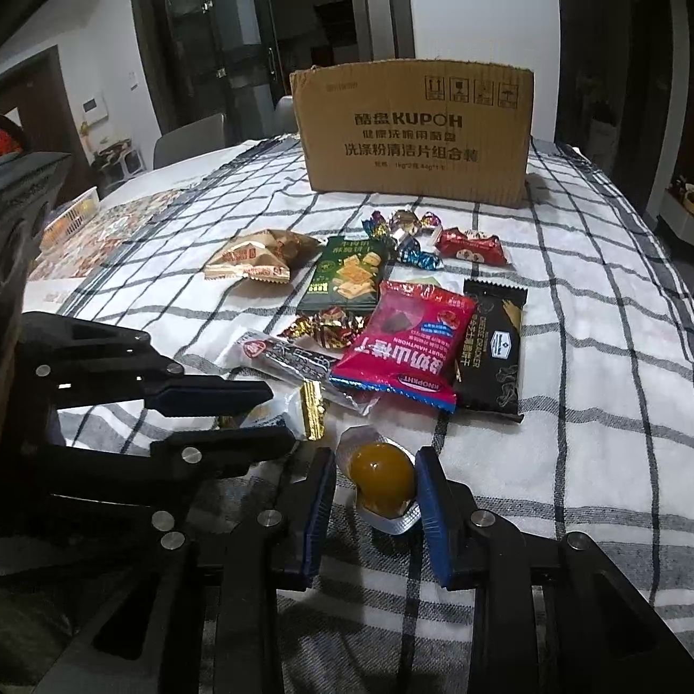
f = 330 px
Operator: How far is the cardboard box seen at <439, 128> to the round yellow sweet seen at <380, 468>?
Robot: 291 mm
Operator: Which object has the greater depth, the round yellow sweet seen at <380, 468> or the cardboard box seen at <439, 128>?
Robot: the cardboard box
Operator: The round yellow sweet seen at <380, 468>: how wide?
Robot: 21 mm
